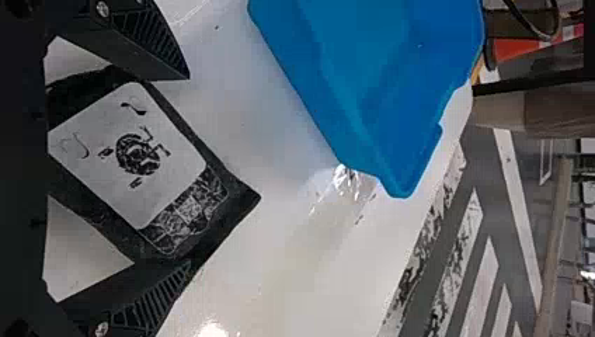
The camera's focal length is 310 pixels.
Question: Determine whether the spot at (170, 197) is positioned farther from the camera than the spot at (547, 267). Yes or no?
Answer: No

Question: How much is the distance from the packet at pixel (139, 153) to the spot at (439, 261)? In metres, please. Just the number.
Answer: 2.58

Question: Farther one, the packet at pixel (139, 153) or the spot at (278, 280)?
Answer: spot at (278, 280)

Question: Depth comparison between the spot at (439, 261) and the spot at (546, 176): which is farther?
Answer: spot at (546, 176)

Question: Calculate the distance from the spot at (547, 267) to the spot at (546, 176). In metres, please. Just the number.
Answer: 1.67

